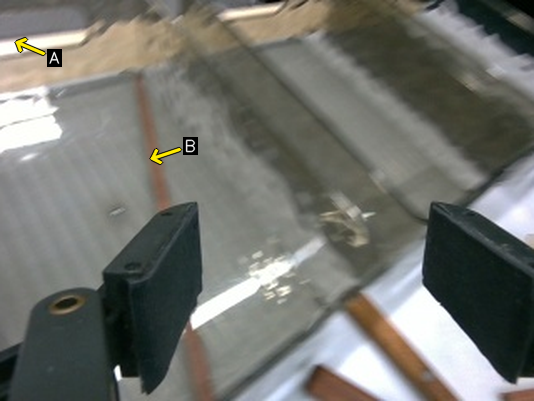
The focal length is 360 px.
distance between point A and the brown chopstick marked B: 12.0 cm.
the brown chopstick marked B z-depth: 26.0 cm.
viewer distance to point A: 25.5 cm.
